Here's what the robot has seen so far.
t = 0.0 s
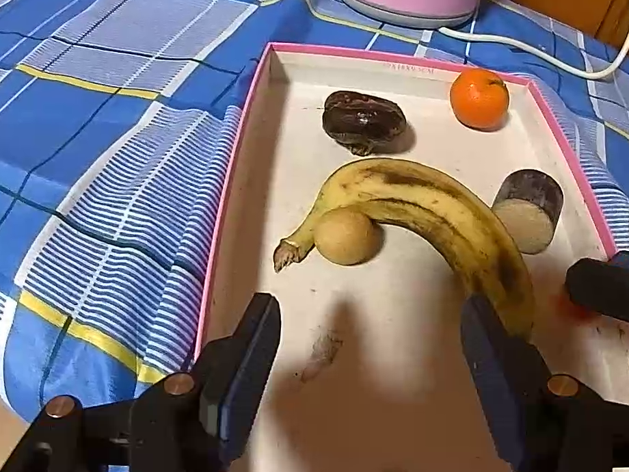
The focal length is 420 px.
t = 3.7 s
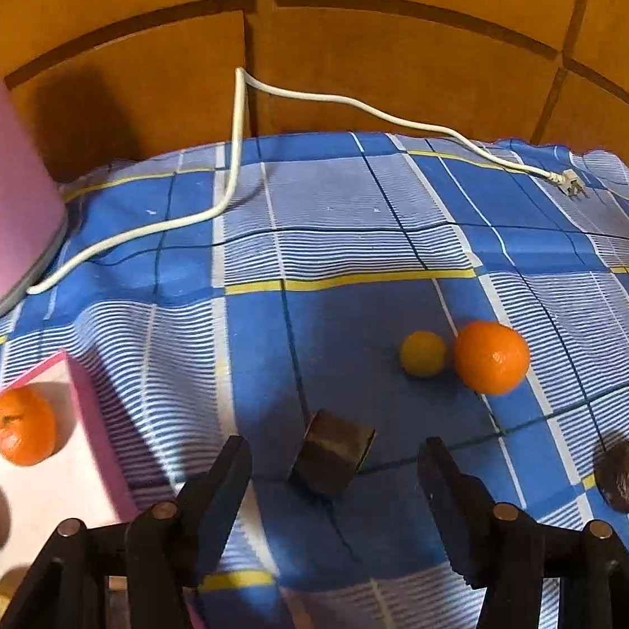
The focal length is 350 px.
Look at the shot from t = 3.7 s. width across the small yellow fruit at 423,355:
2.5 cm
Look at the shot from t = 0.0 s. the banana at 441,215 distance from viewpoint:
19.0 cm
